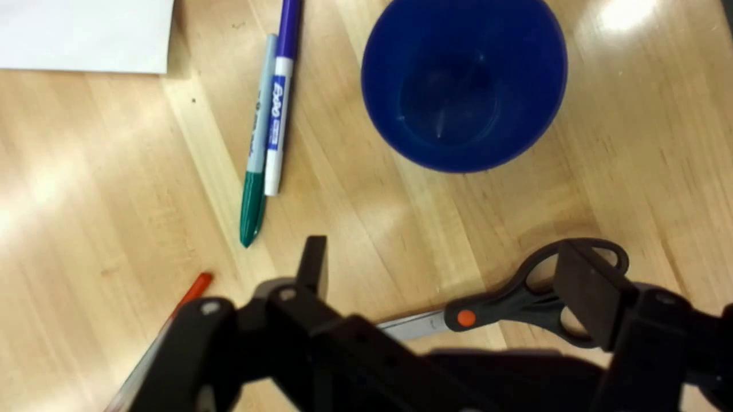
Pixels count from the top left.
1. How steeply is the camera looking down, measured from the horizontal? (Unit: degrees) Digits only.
79
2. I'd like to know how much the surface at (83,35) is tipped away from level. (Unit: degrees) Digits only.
7
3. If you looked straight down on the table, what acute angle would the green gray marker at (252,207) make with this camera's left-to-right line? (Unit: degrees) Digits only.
83
